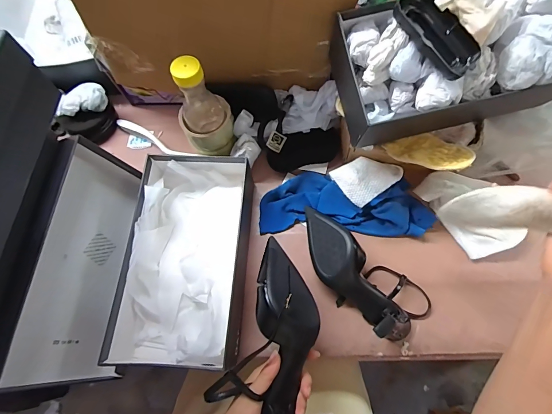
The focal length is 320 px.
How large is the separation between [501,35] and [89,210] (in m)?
0.59

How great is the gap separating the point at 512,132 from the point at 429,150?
0.16 m

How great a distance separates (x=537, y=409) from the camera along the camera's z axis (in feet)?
0.93

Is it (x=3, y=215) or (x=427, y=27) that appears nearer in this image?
(x=3, y=215)

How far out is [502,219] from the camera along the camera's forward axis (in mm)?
336

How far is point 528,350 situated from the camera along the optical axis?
11.86 inches

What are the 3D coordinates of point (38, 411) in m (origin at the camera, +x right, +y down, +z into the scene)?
(-0.708, 0.612, 0.997)

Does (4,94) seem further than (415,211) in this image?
No

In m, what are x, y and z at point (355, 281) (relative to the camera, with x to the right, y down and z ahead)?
(0.118, 0.109, 0.467)

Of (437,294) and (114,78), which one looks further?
(114,78)

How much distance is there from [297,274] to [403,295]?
0.19 meters

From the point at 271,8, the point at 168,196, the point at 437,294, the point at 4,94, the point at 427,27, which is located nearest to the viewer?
the point at 4,94

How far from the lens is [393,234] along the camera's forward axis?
1.715ft

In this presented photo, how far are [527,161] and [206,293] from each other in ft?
1.87

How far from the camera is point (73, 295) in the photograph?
43.8cm

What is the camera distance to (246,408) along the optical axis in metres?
0.36

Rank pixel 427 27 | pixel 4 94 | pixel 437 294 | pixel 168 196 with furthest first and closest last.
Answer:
pixel 168 196 → pixel 437 294 → pixel 427 27 → pixel 4 94

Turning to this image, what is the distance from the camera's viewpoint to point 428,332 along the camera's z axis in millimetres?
466

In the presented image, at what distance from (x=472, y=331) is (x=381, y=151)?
0.982 ft

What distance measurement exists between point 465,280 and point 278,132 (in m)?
0.38

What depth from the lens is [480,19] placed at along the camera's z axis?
1.154 feet

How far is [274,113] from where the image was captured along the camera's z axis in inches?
21.68

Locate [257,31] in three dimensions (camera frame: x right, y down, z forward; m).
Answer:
(-0.026, -0.252, 0.467)
